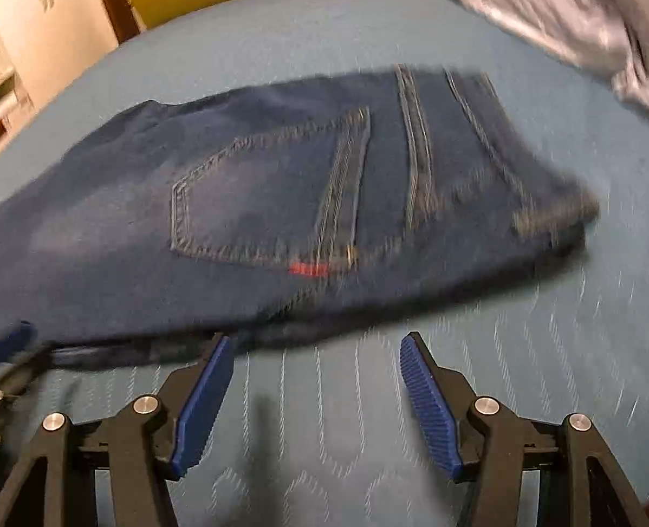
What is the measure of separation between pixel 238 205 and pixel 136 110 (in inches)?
9.37

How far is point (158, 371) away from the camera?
15.7 cm

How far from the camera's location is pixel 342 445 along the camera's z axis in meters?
0.129

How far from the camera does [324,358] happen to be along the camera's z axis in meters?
0.154

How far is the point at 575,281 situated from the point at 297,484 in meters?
0.182

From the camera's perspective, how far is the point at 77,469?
53mm

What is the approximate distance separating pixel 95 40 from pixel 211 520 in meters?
2.885

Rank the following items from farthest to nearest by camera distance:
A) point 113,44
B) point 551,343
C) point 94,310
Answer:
point 113,44 → point 94,310 → point 551,343

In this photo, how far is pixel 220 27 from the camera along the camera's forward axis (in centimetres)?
70.3

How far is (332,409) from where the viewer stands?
139 mm

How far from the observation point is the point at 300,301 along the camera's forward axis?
0.161m

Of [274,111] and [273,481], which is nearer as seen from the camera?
[273,481]

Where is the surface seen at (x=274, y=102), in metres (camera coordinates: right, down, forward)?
(-0.044, -0.142, 0.269)

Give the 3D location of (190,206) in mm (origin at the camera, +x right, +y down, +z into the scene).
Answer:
(-95, -40, 220)

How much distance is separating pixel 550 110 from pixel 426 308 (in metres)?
0.279

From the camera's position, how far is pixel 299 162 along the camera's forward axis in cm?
22.4

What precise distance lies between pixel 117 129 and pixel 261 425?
0.360 m

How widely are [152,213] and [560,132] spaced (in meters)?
0.363

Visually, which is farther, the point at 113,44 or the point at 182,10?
the point at 113,44

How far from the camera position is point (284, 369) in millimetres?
153

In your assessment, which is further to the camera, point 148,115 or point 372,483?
point 148,115

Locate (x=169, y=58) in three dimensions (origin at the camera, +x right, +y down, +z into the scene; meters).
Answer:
(-0.347, -0.461, 0.589)

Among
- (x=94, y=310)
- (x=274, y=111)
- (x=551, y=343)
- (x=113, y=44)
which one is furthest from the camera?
(x=113, y=44)
